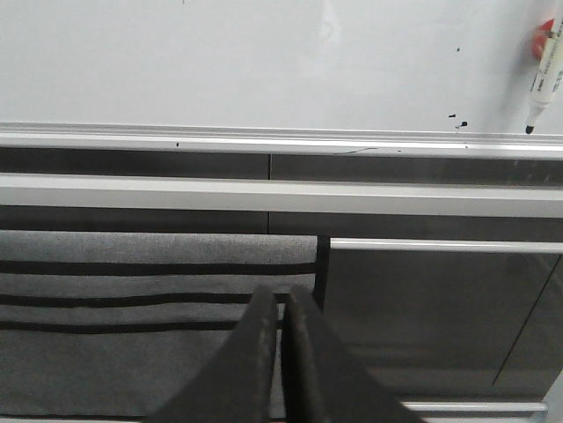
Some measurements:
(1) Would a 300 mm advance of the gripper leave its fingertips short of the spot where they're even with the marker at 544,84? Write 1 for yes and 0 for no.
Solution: 0
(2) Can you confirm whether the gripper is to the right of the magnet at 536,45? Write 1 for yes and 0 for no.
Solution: 0
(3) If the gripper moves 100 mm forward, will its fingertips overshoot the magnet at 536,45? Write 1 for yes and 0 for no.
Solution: 0
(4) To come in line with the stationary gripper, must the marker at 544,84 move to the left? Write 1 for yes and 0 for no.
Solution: 1
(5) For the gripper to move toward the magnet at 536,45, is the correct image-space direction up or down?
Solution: up
